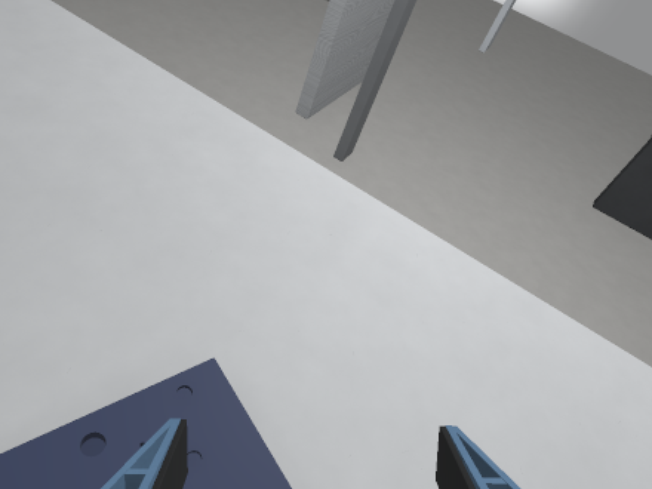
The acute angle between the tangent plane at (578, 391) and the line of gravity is 90°.
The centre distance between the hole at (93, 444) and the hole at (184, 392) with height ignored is 7.7 cm.
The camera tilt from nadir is 47°.
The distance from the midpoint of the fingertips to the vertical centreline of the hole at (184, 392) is 15.2 cm.
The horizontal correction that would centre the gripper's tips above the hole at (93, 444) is 13.3 cm.
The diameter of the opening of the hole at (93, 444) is 1.8 cm.
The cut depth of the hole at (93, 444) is 1.0 cm.
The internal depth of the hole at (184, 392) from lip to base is 0.4 cm.
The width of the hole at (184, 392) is 1.3 cm.
